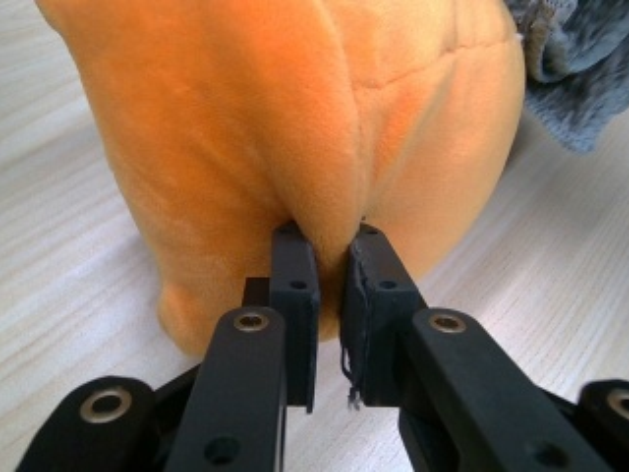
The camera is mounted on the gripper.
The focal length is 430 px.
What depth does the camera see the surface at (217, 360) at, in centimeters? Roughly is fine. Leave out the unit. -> 6
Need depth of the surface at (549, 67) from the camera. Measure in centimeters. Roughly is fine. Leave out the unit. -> 15
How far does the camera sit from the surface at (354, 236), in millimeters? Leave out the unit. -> 97
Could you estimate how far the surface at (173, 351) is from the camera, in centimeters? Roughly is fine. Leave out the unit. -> 14
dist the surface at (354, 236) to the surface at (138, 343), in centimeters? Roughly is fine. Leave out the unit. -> 9
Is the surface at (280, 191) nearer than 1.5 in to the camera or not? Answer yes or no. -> no
